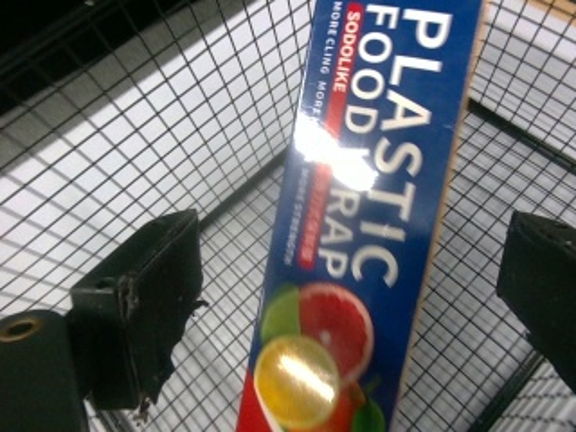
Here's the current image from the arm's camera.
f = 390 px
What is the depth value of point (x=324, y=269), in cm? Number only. 12.4
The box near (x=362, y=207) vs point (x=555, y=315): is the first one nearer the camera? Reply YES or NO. NO.
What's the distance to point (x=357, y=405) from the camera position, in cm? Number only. 12.3
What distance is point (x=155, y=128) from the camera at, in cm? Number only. 31.8
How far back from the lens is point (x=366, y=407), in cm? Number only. 12.2
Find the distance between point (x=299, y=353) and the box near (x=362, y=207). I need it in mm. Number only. 51
